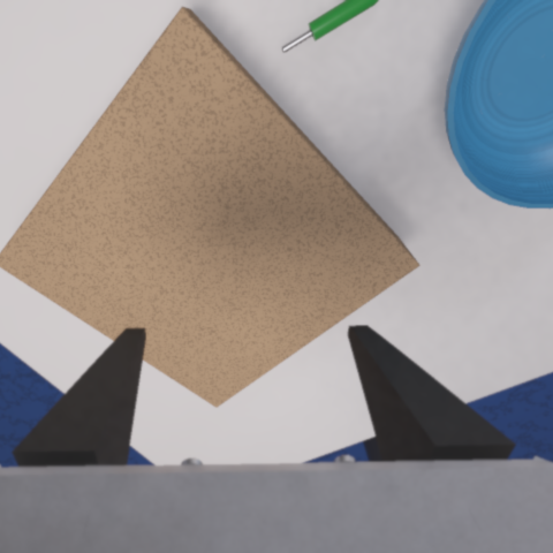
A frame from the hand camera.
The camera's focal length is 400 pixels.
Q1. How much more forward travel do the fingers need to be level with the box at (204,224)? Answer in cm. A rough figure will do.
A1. About 10 cm along the axis.

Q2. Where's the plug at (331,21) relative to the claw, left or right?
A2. Right, as far as I can tell.

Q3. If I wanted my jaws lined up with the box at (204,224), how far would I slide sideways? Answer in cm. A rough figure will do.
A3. Looks like 2 cm to the left.

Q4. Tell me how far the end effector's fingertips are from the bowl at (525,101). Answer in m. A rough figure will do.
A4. Close to 0.23 m.

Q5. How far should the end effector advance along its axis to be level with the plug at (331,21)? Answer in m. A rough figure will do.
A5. Looks like 0.13 m.

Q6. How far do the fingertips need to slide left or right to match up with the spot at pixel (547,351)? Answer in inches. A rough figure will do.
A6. Around 11 in to the right.

